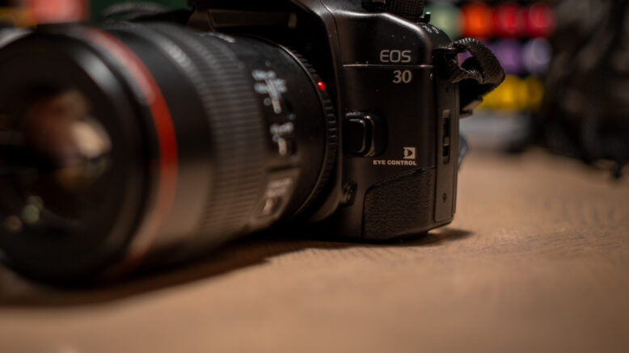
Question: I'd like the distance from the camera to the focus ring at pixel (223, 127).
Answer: 402mm

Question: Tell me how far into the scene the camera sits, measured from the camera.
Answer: 400mm

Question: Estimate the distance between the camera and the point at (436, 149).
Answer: 480mm

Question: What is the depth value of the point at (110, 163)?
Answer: 381mm

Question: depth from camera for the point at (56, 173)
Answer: 407mm

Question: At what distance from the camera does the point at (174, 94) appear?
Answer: 391mm

